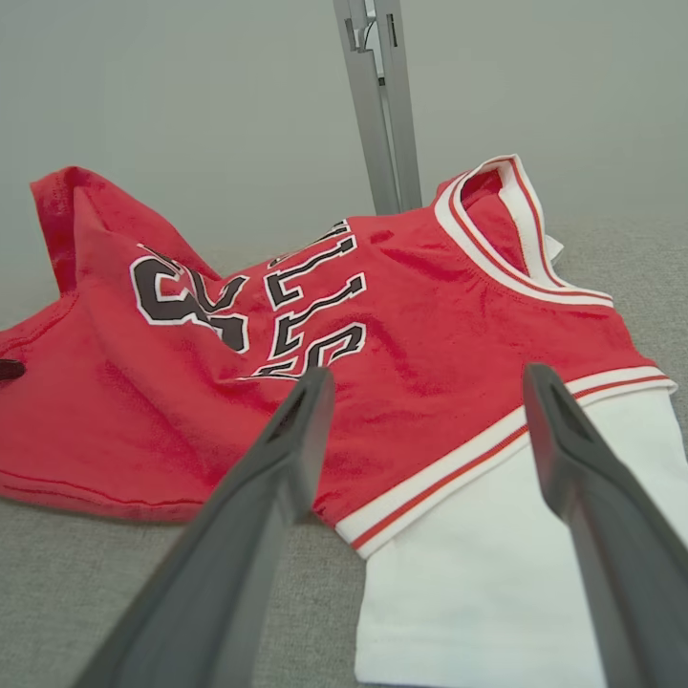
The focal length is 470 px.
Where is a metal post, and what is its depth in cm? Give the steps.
Position in the image: (376, 96)
Edges: (354, 108), (410, 100)
Size in the image = √((410 - 354)² + (108 - 100)²) = 57 px
Physical size ≈ 7.7 cm
Depth = focal length × physical size / size in the image = 470 × 7.7 / 57 = 63.5 cm
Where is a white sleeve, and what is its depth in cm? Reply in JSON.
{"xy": [524, 574], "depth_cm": 17.1}
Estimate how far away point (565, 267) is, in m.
0.325
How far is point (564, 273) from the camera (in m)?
0.318
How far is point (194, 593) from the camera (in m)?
0.059
